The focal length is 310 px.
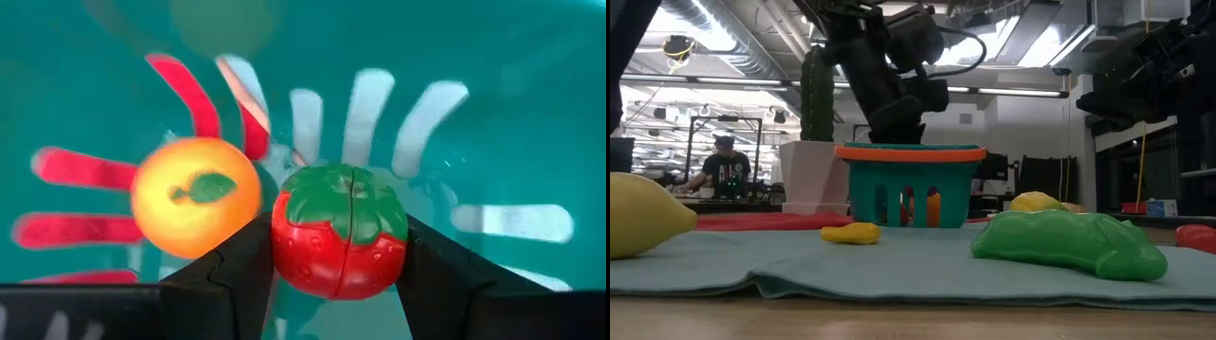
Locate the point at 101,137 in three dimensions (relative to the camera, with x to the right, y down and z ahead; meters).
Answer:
(-0.092, -0.016, 0.136)

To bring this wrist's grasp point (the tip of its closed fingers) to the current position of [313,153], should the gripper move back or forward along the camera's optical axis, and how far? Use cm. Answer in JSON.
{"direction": "forward", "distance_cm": 5.4}

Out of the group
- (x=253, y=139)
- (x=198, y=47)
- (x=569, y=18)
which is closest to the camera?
(x=569, y=18)

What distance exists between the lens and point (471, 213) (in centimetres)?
15.1

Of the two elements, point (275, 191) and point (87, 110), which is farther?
point (275, 191)

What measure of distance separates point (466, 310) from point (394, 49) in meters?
0.074

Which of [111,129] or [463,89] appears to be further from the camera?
[111,129]

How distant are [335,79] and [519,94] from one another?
0.061 m

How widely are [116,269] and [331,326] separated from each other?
0.112 meters

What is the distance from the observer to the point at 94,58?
10.7 centimetres

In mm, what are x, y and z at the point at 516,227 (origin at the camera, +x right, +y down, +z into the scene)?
(91, 23, 131)

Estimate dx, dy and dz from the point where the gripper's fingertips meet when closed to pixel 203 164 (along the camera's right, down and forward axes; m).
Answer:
(-0.050, -0.022, 0.008)

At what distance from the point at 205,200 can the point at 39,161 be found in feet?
0.220

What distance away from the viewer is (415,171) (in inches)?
6.23

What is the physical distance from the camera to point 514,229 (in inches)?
5.18

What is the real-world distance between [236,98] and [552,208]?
134 mm

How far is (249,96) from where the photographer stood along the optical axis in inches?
5.34

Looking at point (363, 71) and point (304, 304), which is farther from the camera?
point (304, 304)

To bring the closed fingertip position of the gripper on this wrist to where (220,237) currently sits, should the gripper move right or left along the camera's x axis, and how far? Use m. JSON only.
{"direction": "left", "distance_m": 0.044}

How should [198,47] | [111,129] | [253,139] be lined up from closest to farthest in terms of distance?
[198,47] < [111,129] < [253,139]

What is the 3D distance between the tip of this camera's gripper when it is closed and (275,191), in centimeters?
6.0

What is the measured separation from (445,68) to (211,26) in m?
0.075

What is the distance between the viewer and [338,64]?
10.6cm

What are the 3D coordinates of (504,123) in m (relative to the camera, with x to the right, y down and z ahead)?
(0.073, -0.019, 0.112)

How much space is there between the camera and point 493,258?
0.462 feet

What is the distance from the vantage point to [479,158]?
5.34 inches

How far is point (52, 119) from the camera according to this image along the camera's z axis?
0.115m
